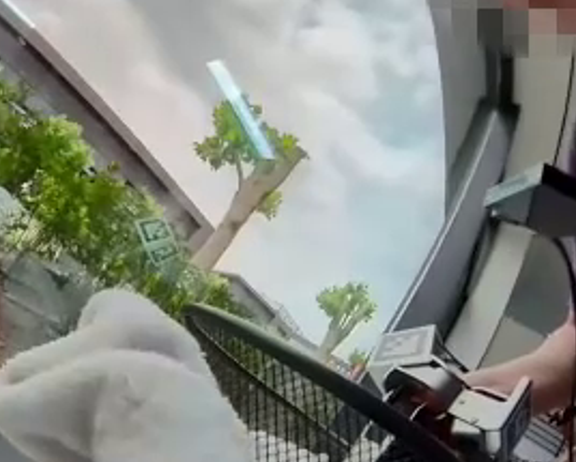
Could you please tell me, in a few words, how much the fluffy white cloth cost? I can't tell from a photo.
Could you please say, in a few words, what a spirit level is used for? Checking whether a surface is level
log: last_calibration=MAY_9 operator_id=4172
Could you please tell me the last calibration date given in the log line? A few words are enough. MAY_9
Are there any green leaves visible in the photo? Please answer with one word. Yes
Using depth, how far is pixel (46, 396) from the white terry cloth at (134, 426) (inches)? 1.1in
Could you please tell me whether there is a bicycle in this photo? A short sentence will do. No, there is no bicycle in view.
